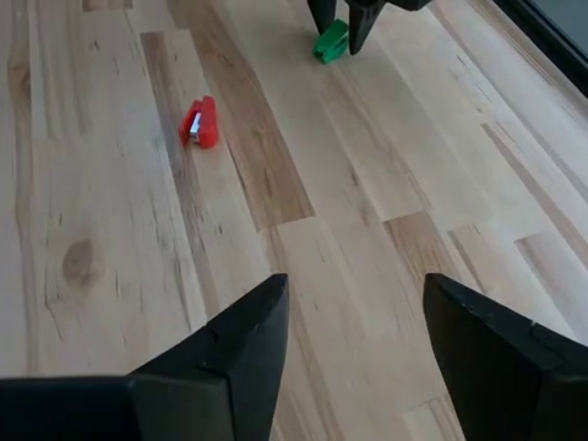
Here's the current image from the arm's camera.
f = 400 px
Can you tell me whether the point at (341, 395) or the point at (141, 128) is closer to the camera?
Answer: The point at (341, 395)
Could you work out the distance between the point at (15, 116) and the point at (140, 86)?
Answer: Roughly 9.1 centimetres
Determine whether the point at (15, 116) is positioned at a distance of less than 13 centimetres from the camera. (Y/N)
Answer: N
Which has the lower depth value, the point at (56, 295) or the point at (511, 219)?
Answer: The point at (56, 295)
